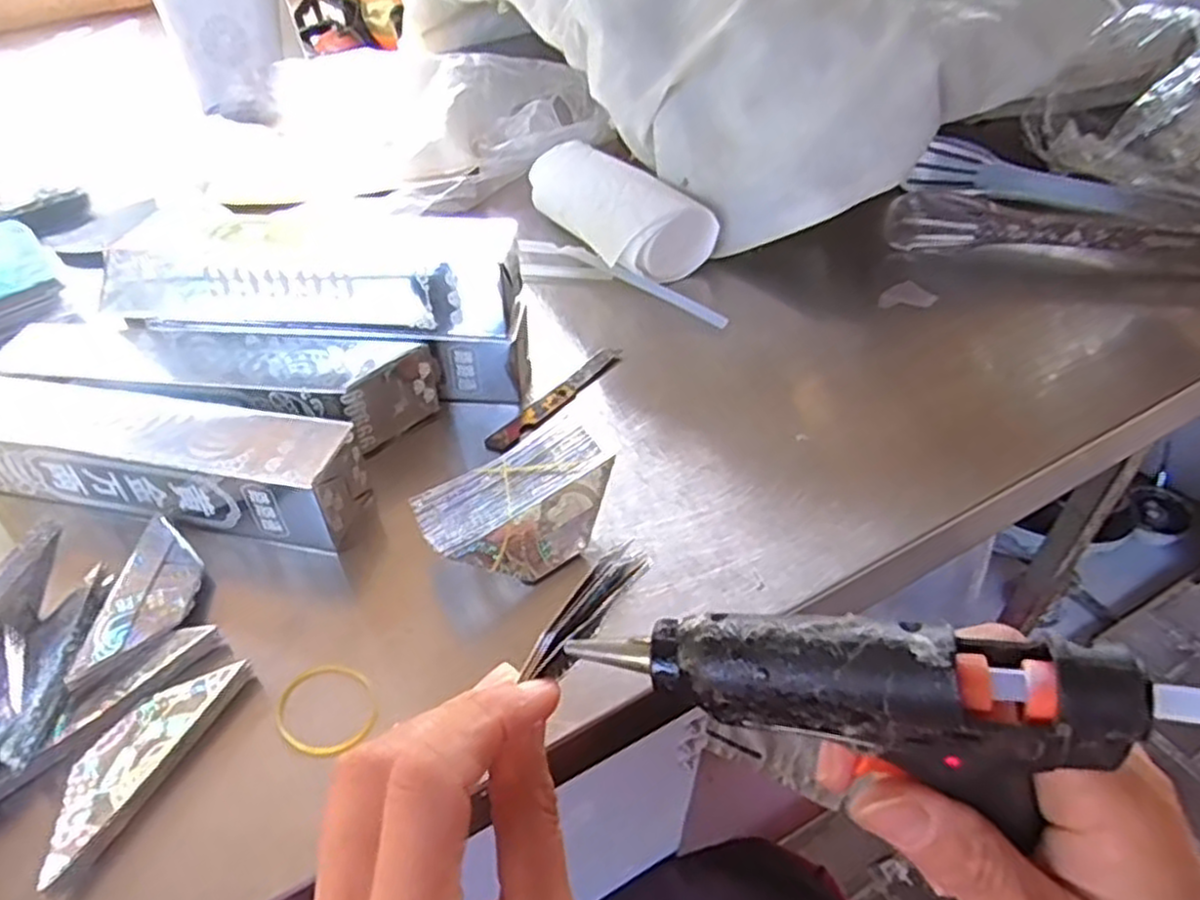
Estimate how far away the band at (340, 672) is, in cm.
28.3
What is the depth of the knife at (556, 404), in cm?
41.0
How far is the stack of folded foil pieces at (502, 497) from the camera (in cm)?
32.8
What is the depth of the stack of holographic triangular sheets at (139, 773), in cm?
27.0
